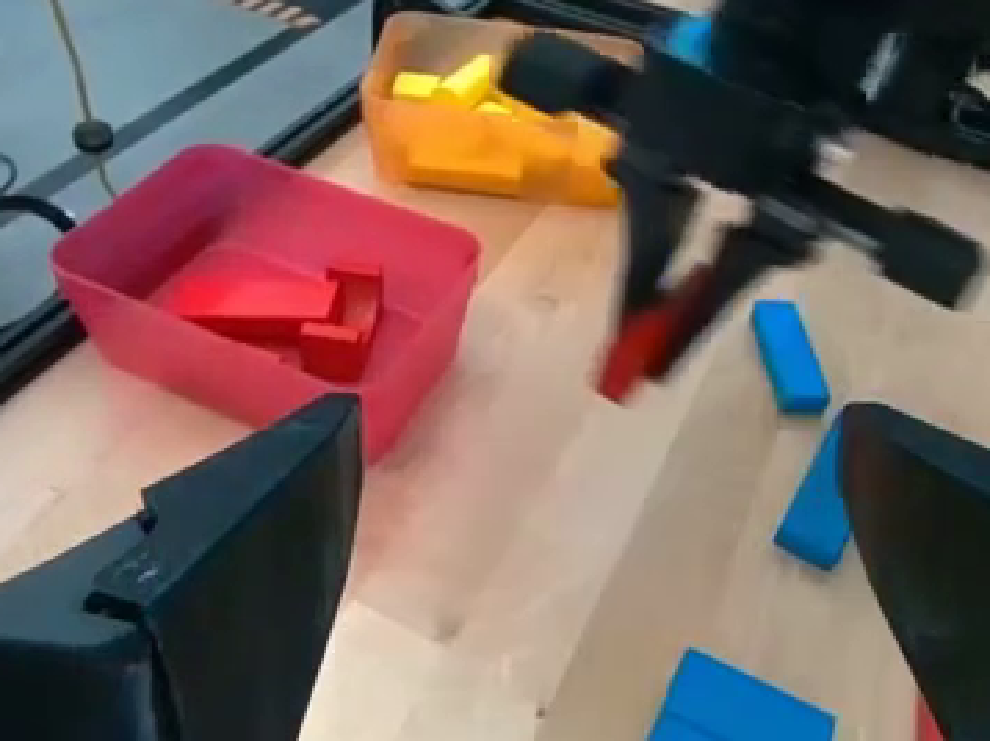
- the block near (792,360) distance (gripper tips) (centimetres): 41.0
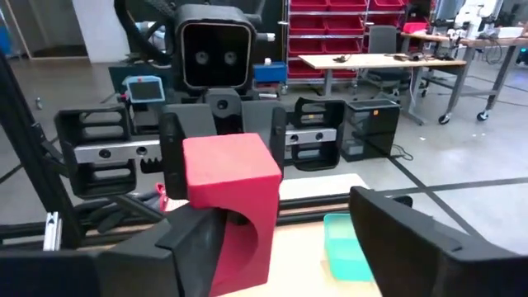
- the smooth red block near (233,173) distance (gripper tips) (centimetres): 3.6
